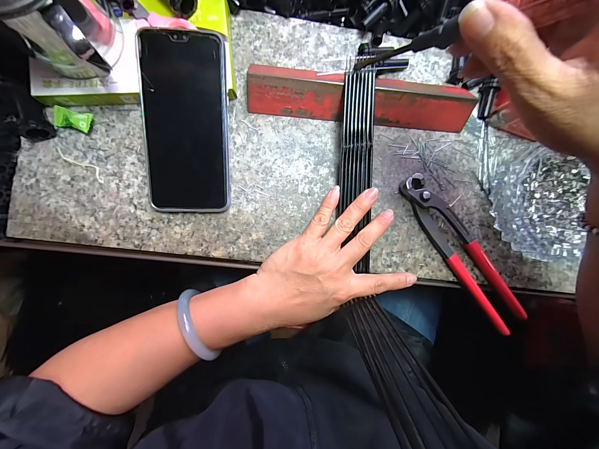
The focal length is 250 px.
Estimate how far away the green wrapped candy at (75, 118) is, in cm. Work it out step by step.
Edge pixels: (52, 115), (92, 124)
True size across the line of sight: about 3.9 cm
Apparent size = sqrt((92 - 52)^2 + (124 - 115)^2) = 41 px
Distance = focal length * true size / apparent size = 250 * 3.9 / 41 = 23.8 cm
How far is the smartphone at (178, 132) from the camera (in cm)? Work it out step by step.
Edge pixels: (180, 29), (188, 211)
True size across the line of sight: about 16.8 cm
Apparent size = sqrt((188 - 180)^2 + (211 - 29)^2) = 182 px
Distance = focal length * true size / apparent size = 250 * 16.8 / 182 = 23.1 cm
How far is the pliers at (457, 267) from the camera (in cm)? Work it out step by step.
Edge pixels: (400, 182), (509, 333)
True size across the line of sight: about 20.0 cm
Apparent size = sqrt((509 - 400)^2 + (333 - 182)^2) = 186 px
Distance = focal length * true size / apparent size = 250 * 20.0 / 186 = 26.9 cm
